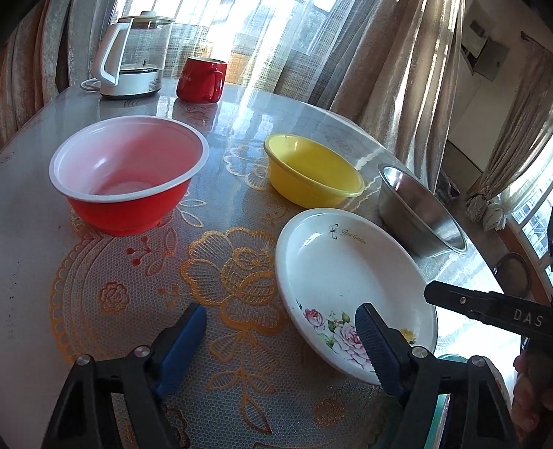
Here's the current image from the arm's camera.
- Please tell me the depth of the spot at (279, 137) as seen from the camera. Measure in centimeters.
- Around 24.5 cm
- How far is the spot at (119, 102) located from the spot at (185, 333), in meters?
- Around 0.411 m
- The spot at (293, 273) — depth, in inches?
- Around 5.8 in
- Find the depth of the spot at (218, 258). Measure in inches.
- Around 6.0 in
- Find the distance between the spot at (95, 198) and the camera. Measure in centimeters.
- Around 8.3 cm
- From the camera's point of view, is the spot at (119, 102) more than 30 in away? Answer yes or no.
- No
